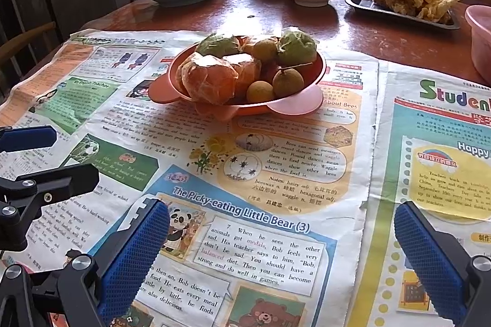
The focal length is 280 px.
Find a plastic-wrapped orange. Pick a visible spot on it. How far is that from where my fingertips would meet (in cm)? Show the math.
Where the fingertips would meet: pixel (283, 204), depth ≈ 12.9 cm
Plastic-wrapped orange: pixel (209, 77), depth ≈ 20.1 cm
Forward = object depth - fingertip depth = 20.1 - 12.9 = 7.2 cm
Right of the fingertips ≈ -5.4 cm
Down from the fingertips ≈ -7.3 cm
Straight-line distance = sqrt(forward^2 + right^2 + down^2) = sqrt(7.2^2 + (-5.4)^2 + (-7.3)^2) = 11.6 cm
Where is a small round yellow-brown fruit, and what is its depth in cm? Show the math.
Pixel: (288, 81)
Edges: (272, 87), (302, 77)
Size in the image = sqrt((302 - 272)^2 + (87 - 77)^2) = 32 px
Actual size ≈ 2.6 cm
Distance from the camera = focal length * actual size / size in the image = 280 * 2.6 / 32 = 22.8 cm
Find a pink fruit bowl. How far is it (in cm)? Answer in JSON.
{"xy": [164, 90], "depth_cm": 23.9}
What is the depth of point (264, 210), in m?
0.178
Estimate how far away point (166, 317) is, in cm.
12.2
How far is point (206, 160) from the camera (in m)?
0.211
